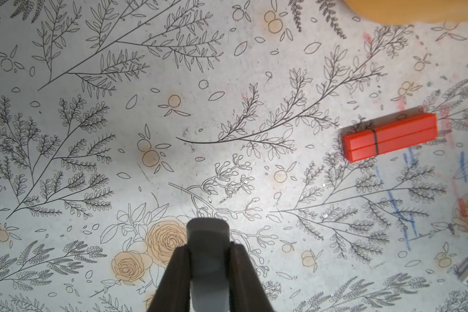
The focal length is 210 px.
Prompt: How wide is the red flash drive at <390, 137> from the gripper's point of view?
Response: 1.7 cm

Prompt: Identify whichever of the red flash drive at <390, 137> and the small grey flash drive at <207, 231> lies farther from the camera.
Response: the red flash drive

